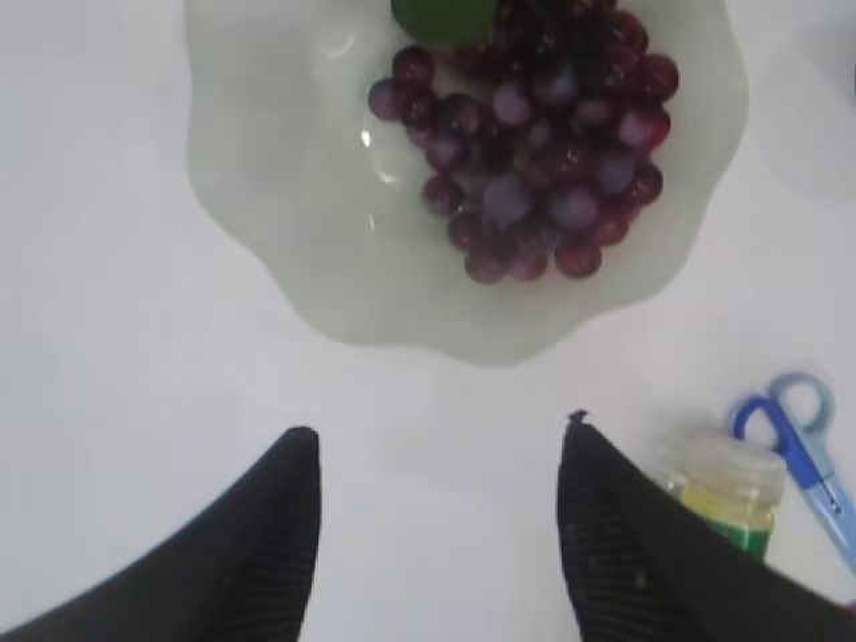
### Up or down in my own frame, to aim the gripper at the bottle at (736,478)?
Go down.

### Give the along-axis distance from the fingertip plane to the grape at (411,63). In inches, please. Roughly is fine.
8 in ahead.

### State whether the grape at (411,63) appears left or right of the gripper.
Easy: left.

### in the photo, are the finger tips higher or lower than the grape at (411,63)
The finger tips are lower in the photo.

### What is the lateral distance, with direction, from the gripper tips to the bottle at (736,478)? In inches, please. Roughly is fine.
Approximately 5 in to the right.

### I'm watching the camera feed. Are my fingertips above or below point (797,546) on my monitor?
The fingertips appear above point (797,546) in the image.

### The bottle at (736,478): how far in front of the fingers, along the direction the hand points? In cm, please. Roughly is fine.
14 cm from the fingertips.

